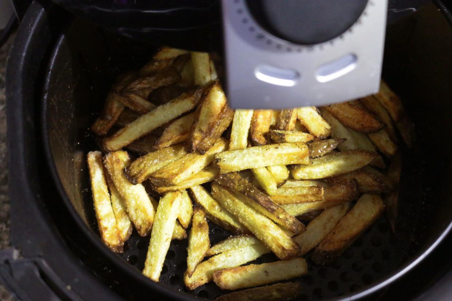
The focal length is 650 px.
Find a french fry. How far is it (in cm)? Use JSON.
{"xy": [103, 204], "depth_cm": 40.1}
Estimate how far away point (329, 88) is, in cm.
29.1
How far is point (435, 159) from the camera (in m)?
0.433
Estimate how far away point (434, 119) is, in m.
0.431
